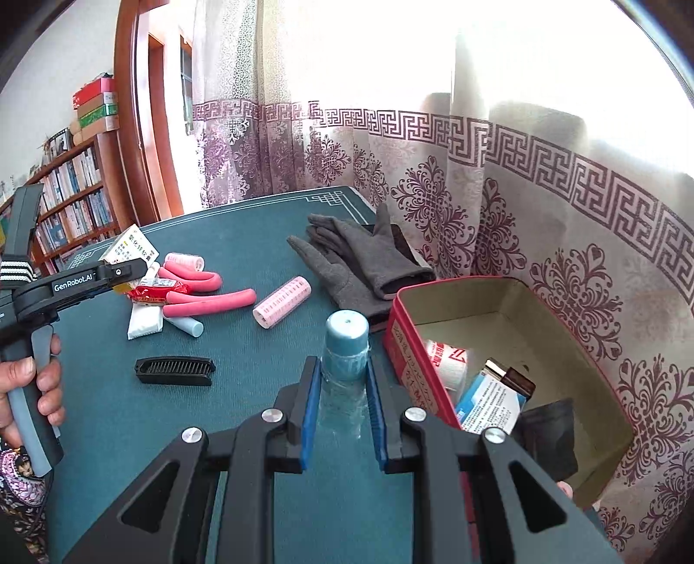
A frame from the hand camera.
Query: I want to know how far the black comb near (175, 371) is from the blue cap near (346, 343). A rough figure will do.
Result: A string stretched from the black comb near (175, 371) to the blue cap near (346, 343) would measure 22 cm.
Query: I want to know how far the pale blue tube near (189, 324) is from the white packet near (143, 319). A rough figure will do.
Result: A string stretched from the pale blue tube near (189, 324) to the white packet near (143, 319) would measure 8 cm.
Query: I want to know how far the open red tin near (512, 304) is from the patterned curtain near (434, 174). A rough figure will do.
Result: A string stretched from the open red tin near (512, 304) to the patterned curtain near (434, 174) would measure 23 cm.
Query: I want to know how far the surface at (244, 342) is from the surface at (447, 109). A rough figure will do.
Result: A string stretched from the surface at (244, 342) to the surface at (447, 109) would measure 40 cm.
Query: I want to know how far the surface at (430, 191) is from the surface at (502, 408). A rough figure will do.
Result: A string stretched from the surface at (430, 191) to the surface at (502, 408) would measure 34 cm.
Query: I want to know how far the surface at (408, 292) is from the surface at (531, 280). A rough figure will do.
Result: A string stretched from the surface at (408, 292) to the surface at (531, 280) would measure 16 cm.
